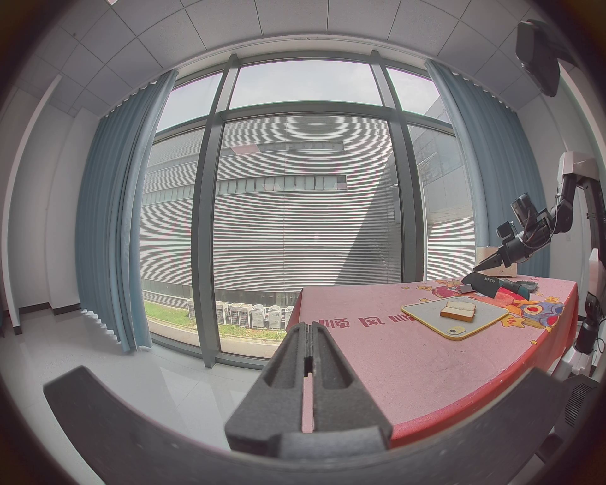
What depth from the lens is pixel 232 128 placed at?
114.4 cm

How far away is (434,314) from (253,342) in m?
1.208

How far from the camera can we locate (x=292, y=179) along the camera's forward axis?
3.655ft

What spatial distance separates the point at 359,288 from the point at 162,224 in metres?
1.522

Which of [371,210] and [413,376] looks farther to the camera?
[371,210]

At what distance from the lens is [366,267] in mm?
1091

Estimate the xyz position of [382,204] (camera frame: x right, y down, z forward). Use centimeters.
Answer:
(57.0, -26.6, 109.1)

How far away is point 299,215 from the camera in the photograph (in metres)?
1.109

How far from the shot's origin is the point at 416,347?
0.208m

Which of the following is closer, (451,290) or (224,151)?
(451,290)

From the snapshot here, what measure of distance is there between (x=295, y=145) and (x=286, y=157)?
120 mm

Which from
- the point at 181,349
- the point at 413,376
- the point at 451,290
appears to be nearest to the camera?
the point at 413,376

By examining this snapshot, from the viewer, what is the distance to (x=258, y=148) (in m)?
1.129

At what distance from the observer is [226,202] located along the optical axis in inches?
44.55

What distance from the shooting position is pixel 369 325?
1.011ft

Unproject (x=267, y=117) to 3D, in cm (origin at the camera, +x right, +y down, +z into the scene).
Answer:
(-28.3, -101.5, 113.0)

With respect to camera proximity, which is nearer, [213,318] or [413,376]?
[413,376]

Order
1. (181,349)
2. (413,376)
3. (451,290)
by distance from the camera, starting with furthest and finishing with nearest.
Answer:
(181,349) → (451,290) → (413,376)

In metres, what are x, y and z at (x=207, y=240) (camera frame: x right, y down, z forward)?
(-0.673, -0.013, 1.069)

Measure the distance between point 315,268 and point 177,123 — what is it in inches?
71.62

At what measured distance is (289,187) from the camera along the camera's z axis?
1114 millimetres

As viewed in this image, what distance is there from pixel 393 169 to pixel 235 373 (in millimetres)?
1869

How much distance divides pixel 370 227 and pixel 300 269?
1.835 ft
